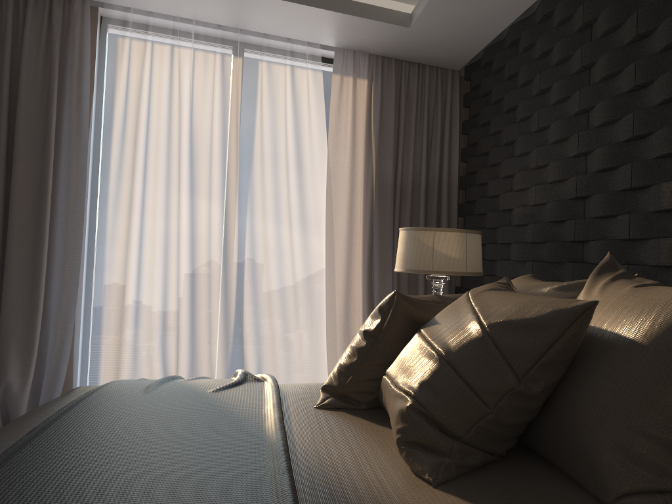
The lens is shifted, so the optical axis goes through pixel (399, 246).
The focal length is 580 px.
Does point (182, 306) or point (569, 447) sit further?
point (182, 306)

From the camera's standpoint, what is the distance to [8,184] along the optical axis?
10.5 feet

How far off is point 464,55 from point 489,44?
0.63 feet

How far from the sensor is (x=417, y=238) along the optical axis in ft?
9.37

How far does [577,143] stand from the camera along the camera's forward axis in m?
2.64

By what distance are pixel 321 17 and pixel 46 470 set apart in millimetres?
2949

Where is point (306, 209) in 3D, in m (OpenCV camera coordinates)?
(-0.63, -0.25, 3.89)

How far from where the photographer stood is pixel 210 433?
140cm

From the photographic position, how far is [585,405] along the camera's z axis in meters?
1.21

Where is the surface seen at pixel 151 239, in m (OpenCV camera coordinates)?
(-1.51, -0.04, 3.50)

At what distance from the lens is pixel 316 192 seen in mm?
3929

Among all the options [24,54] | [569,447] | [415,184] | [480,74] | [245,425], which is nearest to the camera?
[569,447]

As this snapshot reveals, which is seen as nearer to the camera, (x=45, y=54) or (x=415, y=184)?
(x=45, y=54)

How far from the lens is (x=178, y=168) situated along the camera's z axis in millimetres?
3546

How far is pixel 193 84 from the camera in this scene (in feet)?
11.8

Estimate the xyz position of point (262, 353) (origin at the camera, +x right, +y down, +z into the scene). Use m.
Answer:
(-0.89, 0.70, 3.77)

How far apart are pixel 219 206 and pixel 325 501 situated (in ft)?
9.59

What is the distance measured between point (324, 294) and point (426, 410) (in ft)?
8.99

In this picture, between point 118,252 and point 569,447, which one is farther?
point 118,252

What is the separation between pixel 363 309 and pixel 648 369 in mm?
2968

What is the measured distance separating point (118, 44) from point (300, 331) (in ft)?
6.87

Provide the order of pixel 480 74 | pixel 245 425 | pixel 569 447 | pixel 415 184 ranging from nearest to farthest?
pixel 569 447
pixel 245 425
pixel 480 74
pixel 415 184

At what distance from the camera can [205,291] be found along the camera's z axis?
360 cm
